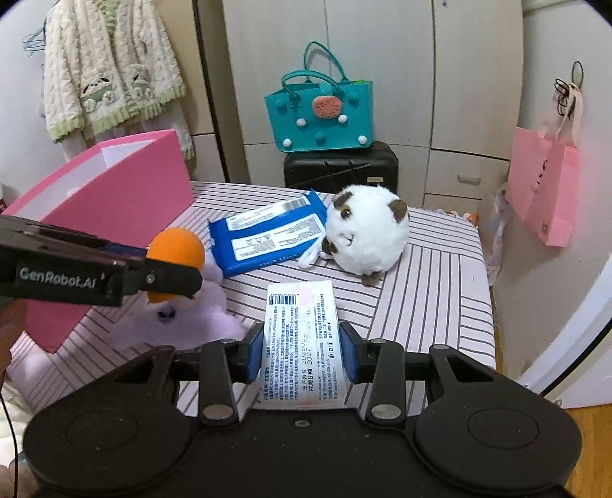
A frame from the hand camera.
1. From where the camera stands, is the point at (514,371) or the white tissue pack near (301,340) closer?
[a] the point at (514,371) [b] the white tissue pack near (301,340)
[b]
2. Checking: how far is the point at (389,399) from my camera right now?
[a] 3.4cm [b] 1.8cm [c] 6.6cm [d] 0.9cm
[c]
3. How far away does the point at (287,274) sit from the point where this was shot?
[a] 17.9cm [b] 35.2cm [c] 12.7cm [d] 25.1cm
[d]
4. What's the camera's distance to the point at (145,73)?
[a] 255.1cm [b] 75.9cm [c] 467.9cm [d] 139.1cm
[b]
5. Tell me the distance between the camera and the point at (390,238).
[a] 20.4cm [b] 39.9cm
[a]
6. please estimate depth for the point at (73,371)
[a] 17.6cm [b] 11.3cm
[a]
7. distance from camera to the point at (332,214)?
[a] 79.8cm [b] 21.6cm [c] 41.5cm
[b]
